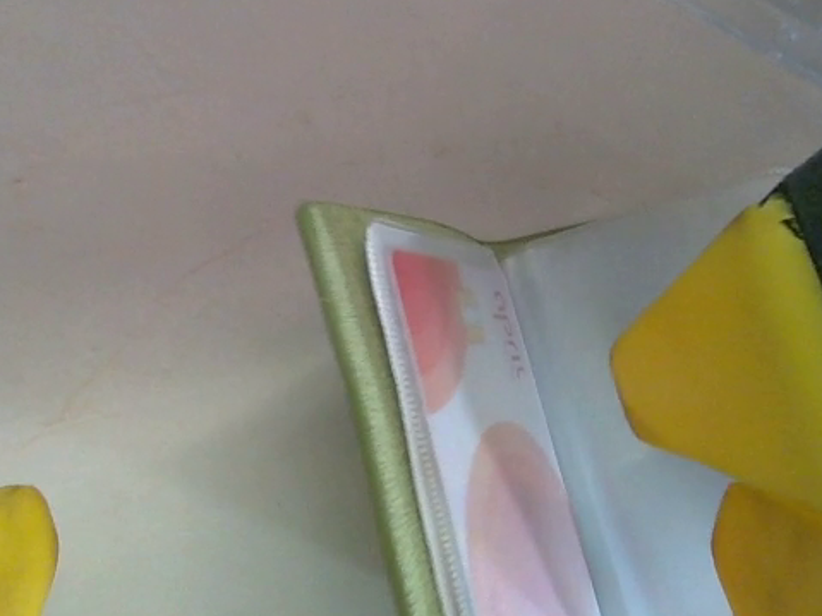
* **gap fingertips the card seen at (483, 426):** 3.4cm
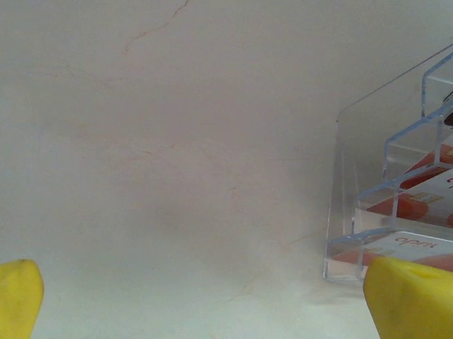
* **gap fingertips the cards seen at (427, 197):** 11.6cm
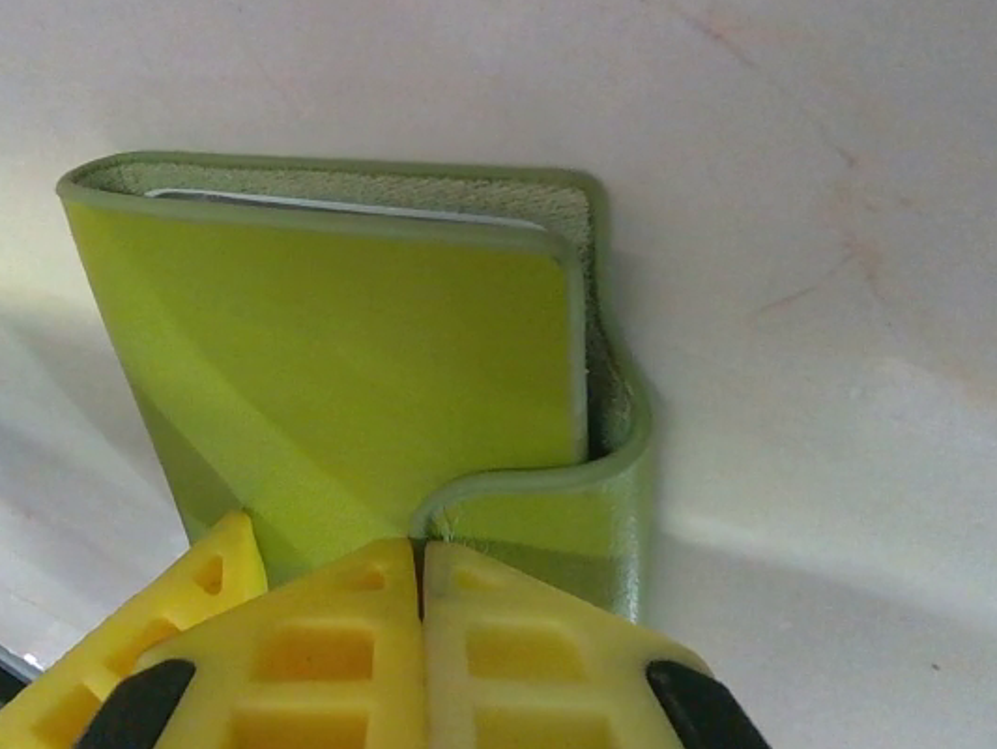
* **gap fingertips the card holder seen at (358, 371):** 2.8cm
